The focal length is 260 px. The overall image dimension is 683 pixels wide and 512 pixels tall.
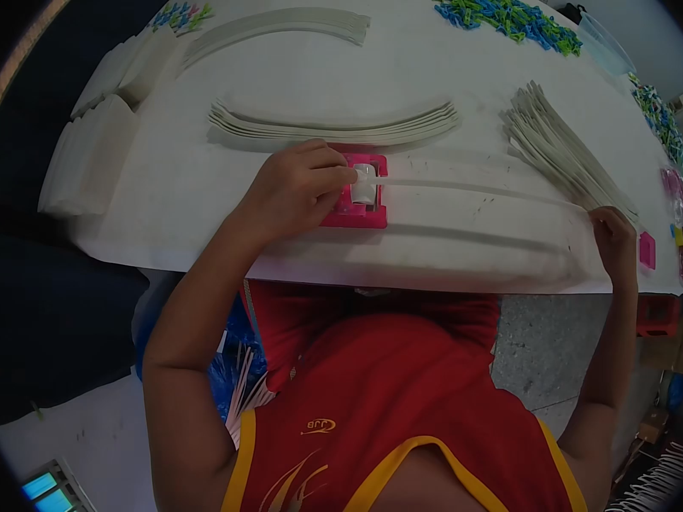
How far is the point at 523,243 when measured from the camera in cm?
35.1

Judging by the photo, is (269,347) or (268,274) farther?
(269,347)

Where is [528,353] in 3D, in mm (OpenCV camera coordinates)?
(929, 488, 987)

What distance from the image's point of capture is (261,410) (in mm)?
238

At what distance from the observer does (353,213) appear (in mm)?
324

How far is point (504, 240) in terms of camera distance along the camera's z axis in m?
0.35

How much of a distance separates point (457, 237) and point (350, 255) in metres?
0.16

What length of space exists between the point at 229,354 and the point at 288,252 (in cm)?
71.5

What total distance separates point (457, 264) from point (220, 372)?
0.88 meters

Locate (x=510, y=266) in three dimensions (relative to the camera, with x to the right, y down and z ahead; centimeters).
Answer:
(26.5, 1.5, 35.0)

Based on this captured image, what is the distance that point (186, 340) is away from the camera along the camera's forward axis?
24.8 cm

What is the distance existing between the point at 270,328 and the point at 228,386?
0.59m

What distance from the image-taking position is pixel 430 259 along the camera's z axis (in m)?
0.35

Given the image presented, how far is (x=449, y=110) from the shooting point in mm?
354

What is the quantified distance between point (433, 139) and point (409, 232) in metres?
0.16

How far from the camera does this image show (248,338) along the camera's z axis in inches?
25.19

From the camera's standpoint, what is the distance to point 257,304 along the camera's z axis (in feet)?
1.58

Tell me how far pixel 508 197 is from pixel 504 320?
35.97 inches

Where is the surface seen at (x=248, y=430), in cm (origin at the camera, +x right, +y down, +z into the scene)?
(-9.3, 17.0, 20.3)
